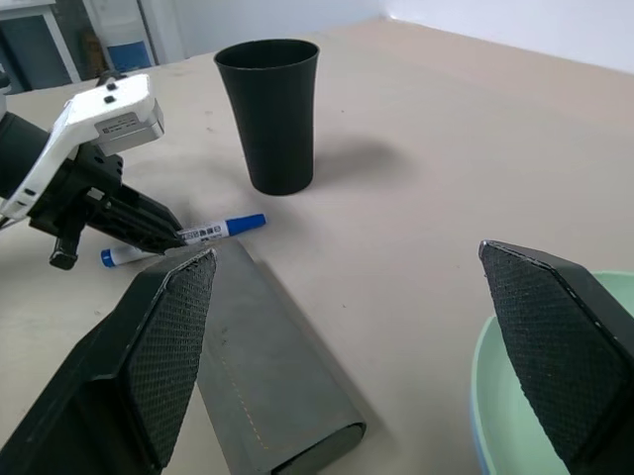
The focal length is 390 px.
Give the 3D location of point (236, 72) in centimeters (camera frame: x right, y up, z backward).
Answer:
(-5.2, 11.6, -27.8)

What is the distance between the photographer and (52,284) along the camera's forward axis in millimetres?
277

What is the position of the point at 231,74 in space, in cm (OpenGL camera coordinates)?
(-5.6, 11.7, -28.2)

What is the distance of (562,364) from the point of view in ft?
0.23

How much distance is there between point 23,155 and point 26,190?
21 mm

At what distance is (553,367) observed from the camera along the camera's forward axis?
7.2 centimetres

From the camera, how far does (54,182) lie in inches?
9.23

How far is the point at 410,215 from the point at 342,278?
0.09m

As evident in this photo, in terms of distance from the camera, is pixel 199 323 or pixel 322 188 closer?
pixel 199 323

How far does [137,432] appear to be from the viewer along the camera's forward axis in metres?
0.06

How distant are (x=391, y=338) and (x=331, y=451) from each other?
0.250ft

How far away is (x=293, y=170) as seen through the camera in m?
0.34

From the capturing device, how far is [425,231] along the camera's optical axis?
0.30 metres

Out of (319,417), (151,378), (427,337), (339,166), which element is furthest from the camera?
(339,166)

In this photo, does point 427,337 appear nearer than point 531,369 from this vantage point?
No

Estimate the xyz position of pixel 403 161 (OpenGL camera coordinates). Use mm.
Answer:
(91, 72, -379)

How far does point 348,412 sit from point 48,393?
0.14 m

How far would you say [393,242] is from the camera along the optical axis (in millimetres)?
292

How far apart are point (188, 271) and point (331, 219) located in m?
0.24

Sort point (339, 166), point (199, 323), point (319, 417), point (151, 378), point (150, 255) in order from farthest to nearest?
point (339, 166) > point (150, 255) > point (319, 417) > point (199, 323) > point (151, 378)

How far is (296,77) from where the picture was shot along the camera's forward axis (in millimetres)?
287

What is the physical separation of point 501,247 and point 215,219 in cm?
26.9
